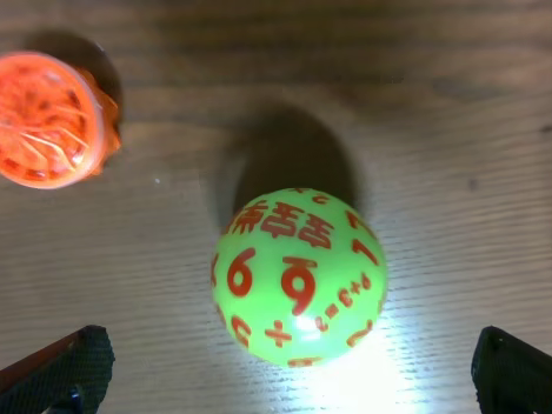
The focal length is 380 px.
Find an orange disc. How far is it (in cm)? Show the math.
Position in the image: (40, 111)
Endpoints: (17, 181), (65, 65)
Apparent size = sqrt((65 - 17)^2 + (181 - 65)^2) = 126 px
Actual size: about 5.0 cm
Distance = focal length * actual size / apparent size = 380 * 5.0 / 126 = 15.1 cm
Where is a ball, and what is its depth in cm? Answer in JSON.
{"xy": [299, 266], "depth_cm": 11.6}
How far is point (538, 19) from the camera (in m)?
0.155
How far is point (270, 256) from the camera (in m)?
0.118
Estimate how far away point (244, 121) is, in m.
0.168
